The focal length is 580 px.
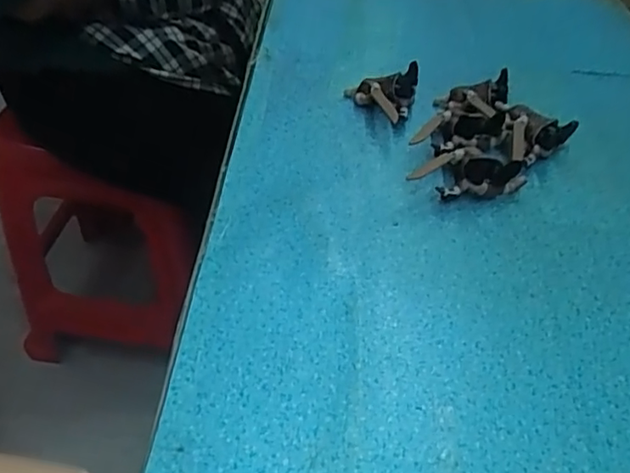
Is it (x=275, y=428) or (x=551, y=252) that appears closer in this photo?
(x=275, y=428)

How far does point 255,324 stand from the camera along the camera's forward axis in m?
0.325

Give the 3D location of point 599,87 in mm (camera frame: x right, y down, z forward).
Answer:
(275, -143, 553)

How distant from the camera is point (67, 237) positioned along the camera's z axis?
1281 mm

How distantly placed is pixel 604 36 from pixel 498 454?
1.627 feet

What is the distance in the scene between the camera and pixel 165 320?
1033 mm

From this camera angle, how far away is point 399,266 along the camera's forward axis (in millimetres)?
359

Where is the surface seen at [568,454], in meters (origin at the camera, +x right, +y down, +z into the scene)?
(0.124, 0.107, 0.273)

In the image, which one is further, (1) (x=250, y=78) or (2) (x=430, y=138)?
(1) (x=250, y=78)

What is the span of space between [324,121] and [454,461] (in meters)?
0.286

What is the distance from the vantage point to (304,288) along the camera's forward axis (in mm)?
342

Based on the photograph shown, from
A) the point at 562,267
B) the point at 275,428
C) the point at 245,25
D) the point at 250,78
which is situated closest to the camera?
the point at 275,428

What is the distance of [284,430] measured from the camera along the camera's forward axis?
0.279 metres

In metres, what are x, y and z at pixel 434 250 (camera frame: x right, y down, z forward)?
(0.078, 0.009, 0.373)

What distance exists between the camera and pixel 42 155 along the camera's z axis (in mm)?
822

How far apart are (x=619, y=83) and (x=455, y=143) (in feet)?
0.774

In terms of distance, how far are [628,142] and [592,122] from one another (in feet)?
0.119

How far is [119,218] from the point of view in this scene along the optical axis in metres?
1.216

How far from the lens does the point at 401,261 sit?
36.3 centimetres

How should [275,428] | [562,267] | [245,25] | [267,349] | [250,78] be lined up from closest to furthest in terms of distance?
[275,428]
[267,349]
[562,267]
[250,78]
[245,25]

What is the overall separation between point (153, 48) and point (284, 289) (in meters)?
0.460

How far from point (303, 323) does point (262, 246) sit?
0.063 metres

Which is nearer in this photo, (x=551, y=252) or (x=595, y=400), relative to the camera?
(x=595, y=400)
